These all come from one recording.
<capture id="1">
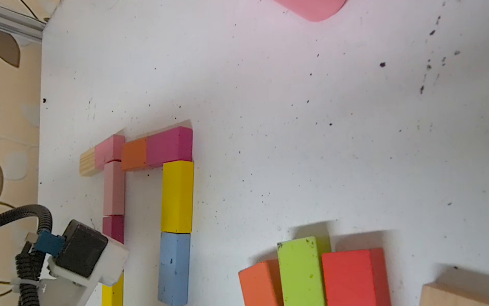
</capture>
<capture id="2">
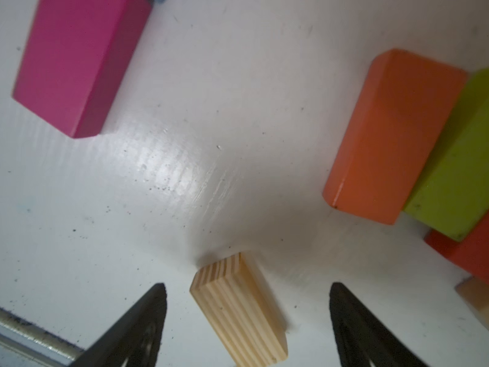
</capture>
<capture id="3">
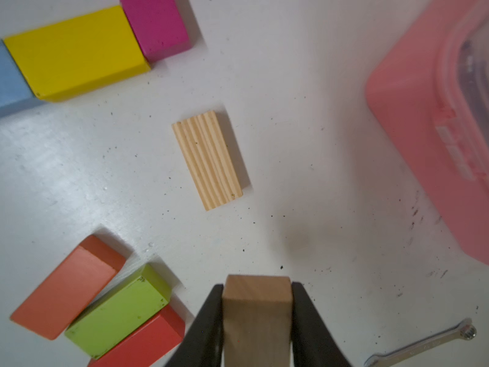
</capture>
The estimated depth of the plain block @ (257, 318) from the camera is 0.082m.
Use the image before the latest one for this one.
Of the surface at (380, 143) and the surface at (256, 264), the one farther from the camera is the surface at (256, 264).
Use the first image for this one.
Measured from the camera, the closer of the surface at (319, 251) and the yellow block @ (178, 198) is the surface at (319, 251).
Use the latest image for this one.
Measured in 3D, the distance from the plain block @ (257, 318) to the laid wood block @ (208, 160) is 0.097m.
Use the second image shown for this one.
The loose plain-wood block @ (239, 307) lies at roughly 0.110m from the camera.
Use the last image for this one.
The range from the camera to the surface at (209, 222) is 0.169m.
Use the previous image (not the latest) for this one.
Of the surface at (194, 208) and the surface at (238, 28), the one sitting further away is the surface at (194, 208).
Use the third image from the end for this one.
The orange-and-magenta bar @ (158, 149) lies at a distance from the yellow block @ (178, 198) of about 0.054m.
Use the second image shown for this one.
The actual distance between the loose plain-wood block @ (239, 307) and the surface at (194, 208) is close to 0.055m.
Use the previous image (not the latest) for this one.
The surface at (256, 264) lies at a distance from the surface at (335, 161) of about 0.068m.
